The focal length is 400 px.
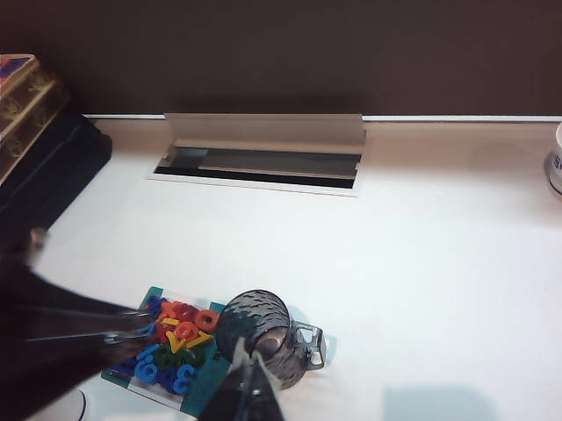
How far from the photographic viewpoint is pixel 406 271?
48.6 centimetres

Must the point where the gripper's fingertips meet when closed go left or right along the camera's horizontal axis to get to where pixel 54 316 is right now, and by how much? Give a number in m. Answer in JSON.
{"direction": "left", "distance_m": 0.116}

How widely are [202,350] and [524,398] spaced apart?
13.57 inches

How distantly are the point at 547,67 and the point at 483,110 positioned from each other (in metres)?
0.095

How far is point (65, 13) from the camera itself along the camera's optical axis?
642 mm

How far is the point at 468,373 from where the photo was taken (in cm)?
40.4

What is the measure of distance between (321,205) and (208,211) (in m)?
0.184

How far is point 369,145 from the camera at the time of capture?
0.626m

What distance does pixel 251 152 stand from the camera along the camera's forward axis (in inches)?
27.29

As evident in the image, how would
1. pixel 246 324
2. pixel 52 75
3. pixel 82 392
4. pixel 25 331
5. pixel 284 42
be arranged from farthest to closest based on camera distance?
pixel 52 75 → pixel 284 42 → pixel 82 392 → pixel 246 324 → pixel 25 331

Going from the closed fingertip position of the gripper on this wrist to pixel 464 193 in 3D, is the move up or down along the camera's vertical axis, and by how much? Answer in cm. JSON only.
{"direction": "up", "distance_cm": 5.8}

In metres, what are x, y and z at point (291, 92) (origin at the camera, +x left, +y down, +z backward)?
(-0.009, -0.187, -0.641)

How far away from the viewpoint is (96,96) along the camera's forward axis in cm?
80.5

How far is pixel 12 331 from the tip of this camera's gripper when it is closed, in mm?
194

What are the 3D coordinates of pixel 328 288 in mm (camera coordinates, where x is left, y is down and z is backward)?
(-54, 99, -500)

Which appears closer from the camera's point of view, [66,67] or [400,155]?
[400,155]

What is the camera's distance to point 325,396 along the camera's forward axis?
426mm

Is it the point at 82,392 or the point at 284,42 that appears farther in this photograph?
the point at 284,42

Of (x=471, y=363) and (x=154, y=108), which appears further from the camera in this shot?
(x=154, y=108)

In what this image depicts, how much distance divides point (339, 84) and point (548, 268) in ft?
1.193

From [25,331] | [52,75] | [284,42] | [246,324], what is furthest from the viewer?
[52,75]

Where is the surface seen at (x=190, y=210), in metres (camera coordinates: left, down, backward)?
(0.156, 0.002, -0.648)

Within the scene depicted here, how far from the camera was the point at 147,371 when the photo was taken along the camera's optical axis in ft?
1.596

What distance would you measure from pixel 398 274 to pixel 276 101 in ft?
1.150

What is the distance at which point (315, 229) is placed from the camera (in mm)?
559

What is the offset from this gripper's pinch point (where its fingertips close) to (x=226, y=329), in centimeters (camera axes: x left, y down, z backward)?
(5.0, 8.2, -30.1)

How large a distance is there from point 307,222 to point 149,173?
1.100 feet
